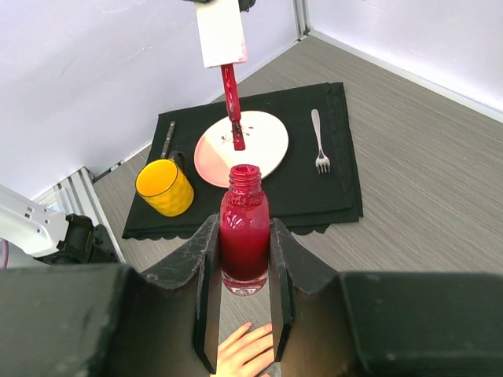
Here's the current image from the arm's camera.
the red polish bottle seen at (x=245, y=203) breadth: 1.9 centimetres.
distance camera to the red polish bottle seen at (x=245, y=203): 11.6 centimetres.
